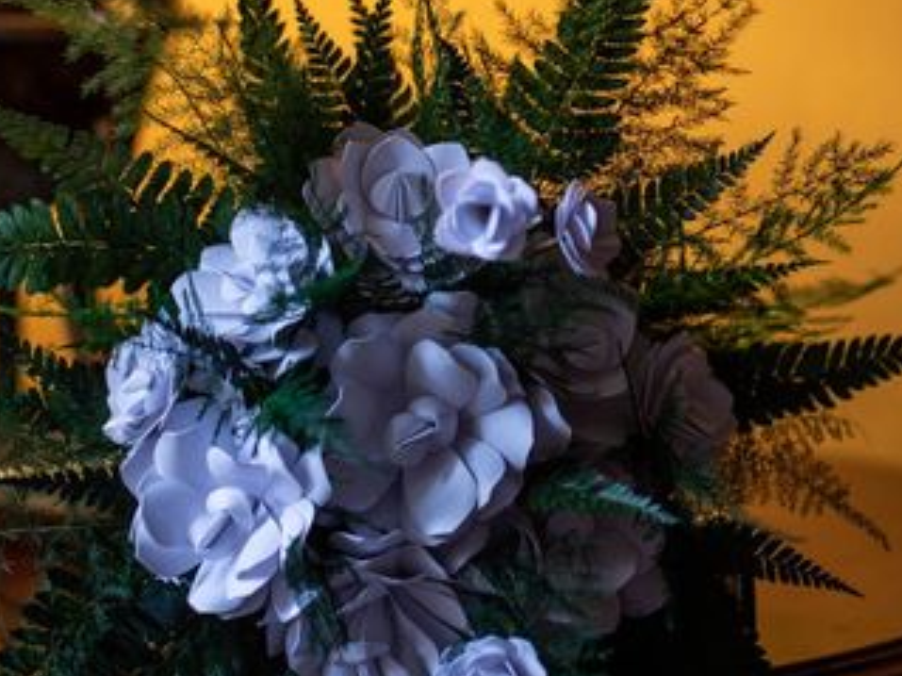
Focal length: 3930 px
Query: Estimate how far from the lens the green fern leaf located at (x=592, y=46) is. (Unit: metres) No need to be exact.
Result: 1.3
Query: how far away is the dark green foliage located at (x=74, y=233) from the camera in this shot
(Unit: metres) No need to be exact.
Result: 1.3
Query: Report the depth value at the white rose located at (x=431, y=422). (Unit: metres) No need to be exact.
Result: 1.3
